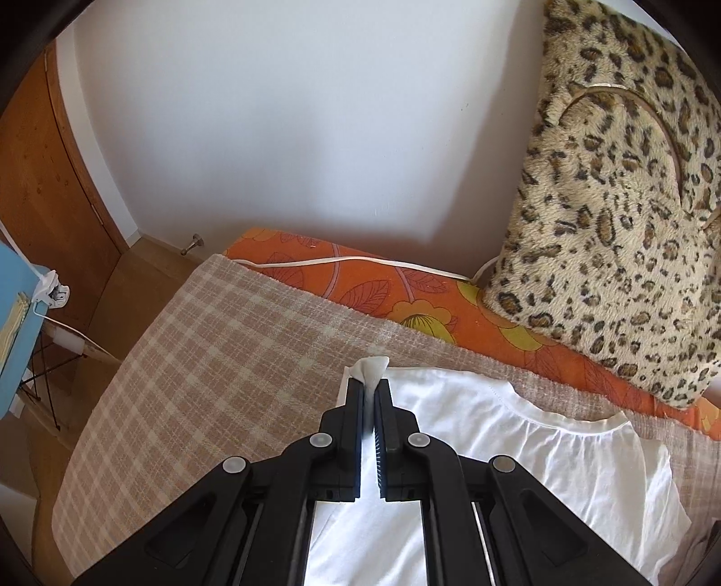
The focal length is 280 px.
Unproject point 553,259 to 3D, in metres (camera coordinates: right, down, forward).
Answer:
(0.174, -0.049, 0.207)

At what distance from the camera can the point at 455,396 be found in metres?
0.209

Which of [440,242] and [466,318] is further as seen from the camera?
[440,242]

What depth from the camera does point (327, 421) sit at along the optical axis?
88 mm

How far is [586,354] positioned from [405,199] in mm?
307

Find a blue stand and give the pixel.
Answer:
(25, 336)

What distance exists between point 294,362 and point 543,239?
9.99 inches

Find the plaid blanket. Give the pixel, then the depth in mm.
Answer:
[203,360], 242 mm

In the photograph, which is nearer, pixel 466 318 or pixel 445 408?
pixel 445 408

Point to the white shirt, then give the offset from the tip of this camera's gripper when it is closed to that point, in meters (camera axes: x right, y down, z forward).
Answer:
(517,450), offset (0.130, 0.080, 0.058)

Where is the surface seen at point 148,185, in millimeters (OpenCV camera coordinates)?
(-720, -429, 644)

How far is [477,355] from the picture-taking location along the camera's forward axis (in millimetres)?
247

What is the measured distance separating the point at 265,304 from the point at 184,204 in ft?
2.011

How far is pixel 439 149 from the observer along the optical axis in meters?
0.291

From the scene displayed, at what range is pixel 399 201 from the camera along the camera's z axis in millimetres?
373

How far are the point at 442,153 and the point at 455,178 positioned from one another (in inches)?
1.47

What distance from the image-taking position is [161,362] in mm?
238

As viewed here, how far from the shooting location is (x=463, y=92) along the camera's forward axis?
21.9cm

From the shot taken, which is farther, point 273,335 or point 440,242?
point 440,242

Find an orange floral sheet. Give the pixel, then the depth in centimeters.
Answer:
(405, 288), 30.7 centimeters

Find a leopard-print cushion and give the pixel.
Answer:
(621,203)

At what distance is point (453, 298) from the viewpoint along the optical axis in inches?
11.71
